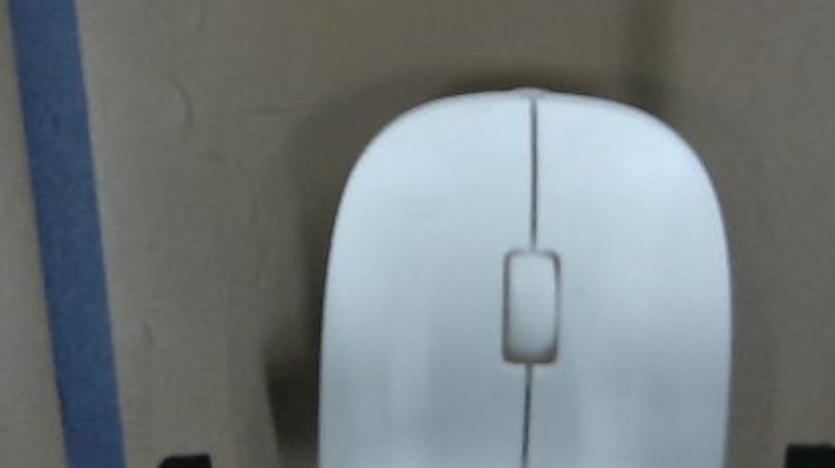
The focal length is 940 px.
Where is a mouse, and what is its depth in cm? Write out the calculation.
Location: (525, 325)
Edges: (321, 353), (729, 353)
Size in pixels = 729 − 321 = 408 px
Physical size ≈ 5.8 cm
Depth = focal length × physical size ÷ size in pixels = 940 × 5.8 ÷ 408 = 13.4 cm
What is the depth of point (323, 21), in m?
0.14
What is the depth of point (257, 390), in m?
0.16
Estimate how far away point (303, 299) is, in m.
0.15
